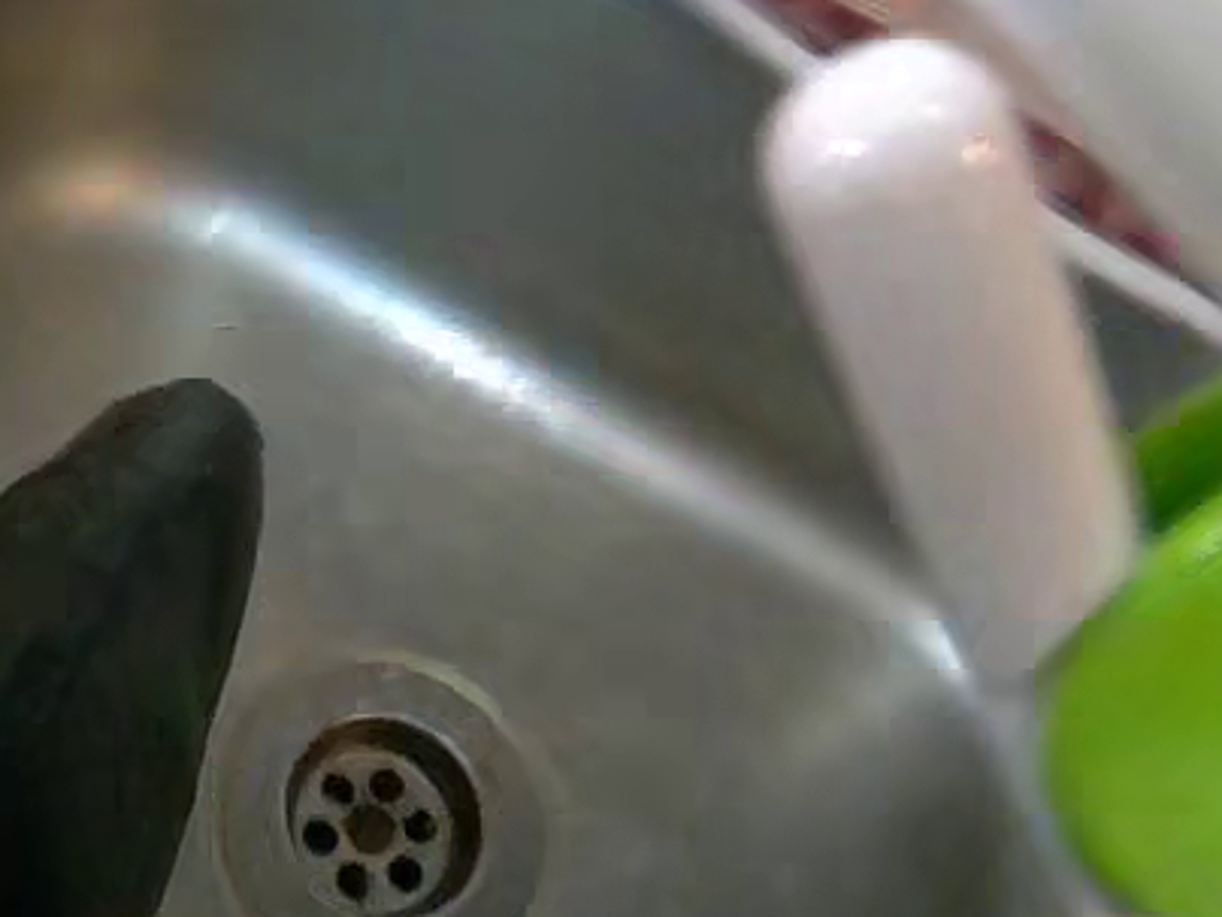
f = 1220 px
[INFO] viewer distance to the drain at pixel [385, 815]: 315 mm
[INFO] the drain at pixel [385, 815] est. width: 50 mm
